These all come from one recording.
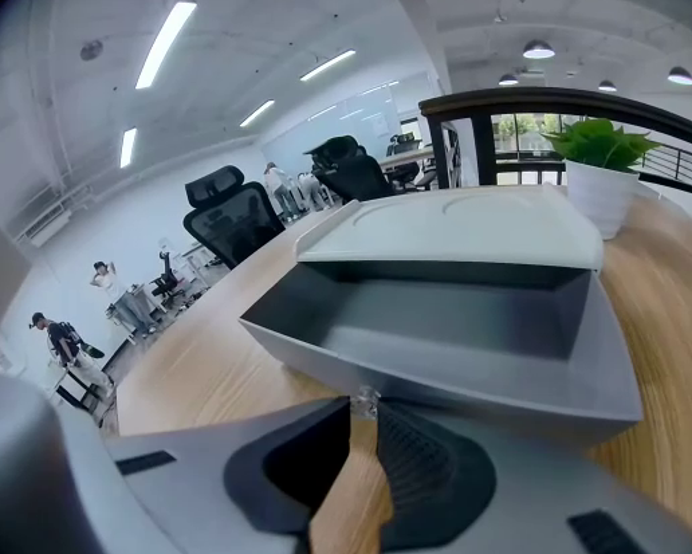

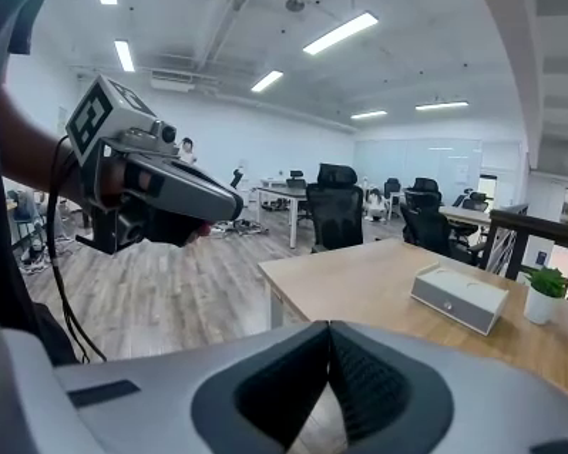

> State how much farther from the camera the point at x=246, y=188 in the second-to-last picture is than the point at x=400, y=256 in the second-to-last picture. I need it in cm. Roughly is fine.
101
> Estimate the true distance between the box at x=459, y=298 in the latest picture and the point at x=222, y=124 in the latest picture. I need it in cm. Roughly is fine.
569
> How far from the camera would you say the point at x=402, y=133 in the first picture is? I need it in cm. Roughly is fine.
392
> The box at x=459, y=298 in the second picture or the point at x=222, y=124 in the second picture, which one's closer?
box at x=459, y=298 in the second picture
